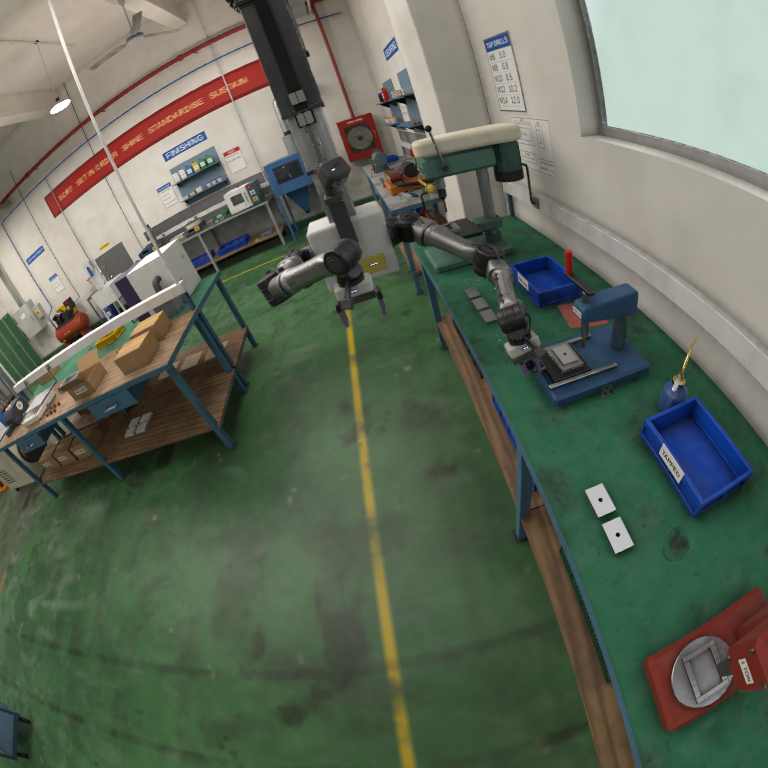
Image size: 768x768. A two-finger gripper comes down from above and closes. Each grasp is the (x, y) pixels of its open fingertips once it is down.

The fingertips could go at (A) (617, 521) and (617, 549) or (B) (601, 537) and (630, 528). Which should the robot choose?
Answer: B

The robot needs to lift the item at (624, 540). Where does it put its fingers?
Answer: [[603, 542], [631, 528]]

